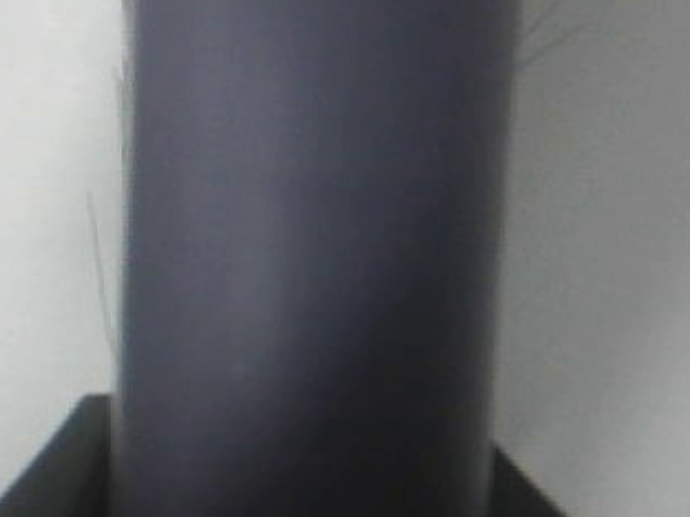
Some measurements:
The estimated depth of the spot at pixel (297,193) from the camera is 8.2cm.
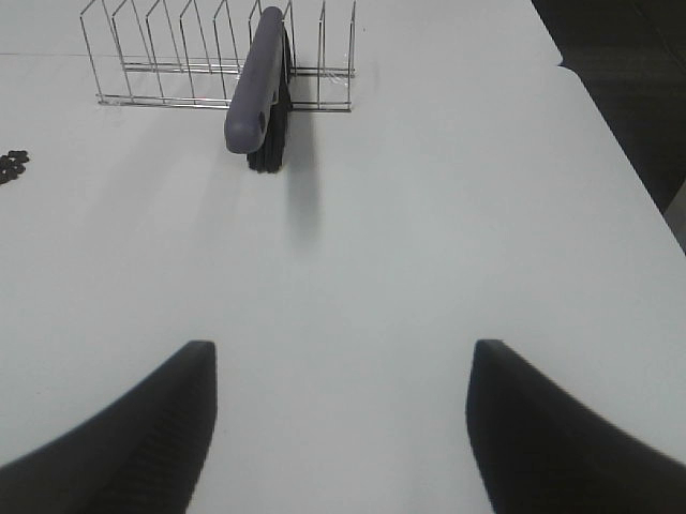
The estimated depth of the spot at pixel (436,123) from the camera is 61.8cm.
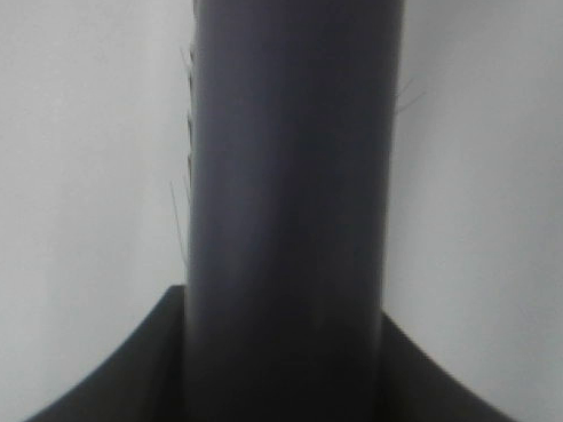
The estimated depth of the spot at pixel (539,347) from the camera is 27.0cm.
